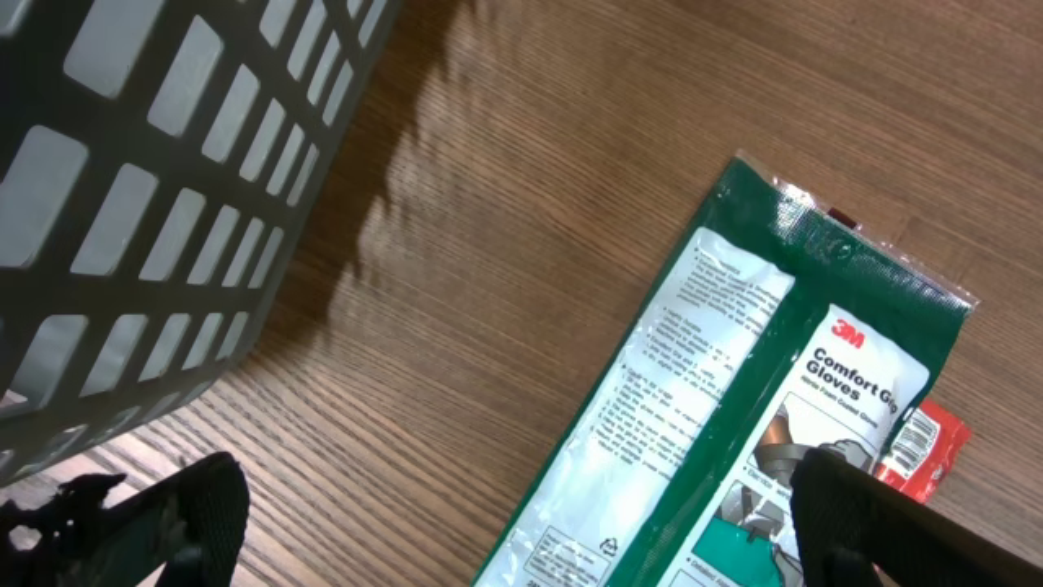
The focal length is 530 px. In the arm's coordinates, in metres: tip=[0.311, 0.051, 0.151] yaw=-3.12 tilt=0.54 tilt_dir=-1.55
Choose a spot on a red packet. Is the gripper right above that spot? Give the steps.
Red packet: at (918, 463)
Where the gripper would land: (520, 393)
Offset right in the image ≈ 0.189 m
Offset up in the image ≈ -0.031 m
Image right, in the arm's axes = (cos(yaw), sin(yaw)) = (cos(-3.12), sin(-3.12)) = (-1.000, -0.022)
Image up, in the arm's axes = (-sin(yaw), cos(yaw)) = (0.022, -1.000)
Move = offset right × image right + offset up × image up = 0.189 × (-1.000, -0.022) + (-0.031) × (0.022, -1.000) = (-0.190, 0.027) m
Target = tip + move = (0.311, 0.051) + (-0.190, 0.027) = (0.121, 0.078) m
Distance to move = √((-0.190)² + 0.027²) = 0.192 m
Lined up (within 0.02 m)? 0.192 ≥ 0.02, so no
